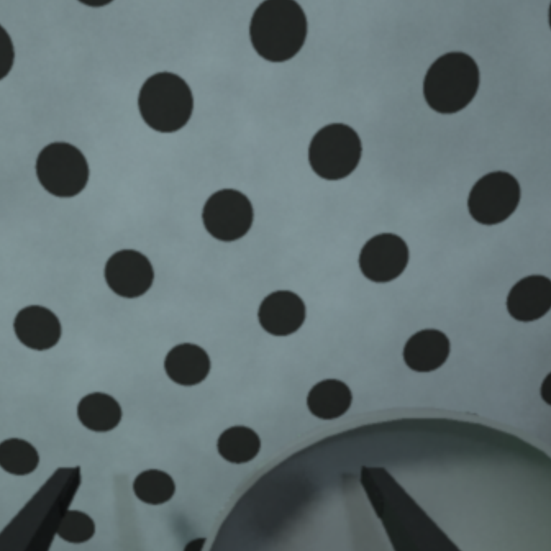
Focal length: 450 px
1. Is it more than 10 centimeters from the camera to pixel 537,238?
Yes.
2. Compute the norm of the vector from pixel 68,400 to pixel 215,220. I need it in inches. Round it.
4 inches.
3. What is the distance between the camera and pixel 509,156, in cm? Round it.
20 centimeters.
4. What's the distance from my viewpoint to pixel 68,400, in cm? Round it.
19 centimeters.
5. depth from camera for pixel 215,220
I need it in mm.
189 millimeters.
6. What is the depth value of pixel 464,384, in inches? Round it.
9 inches.
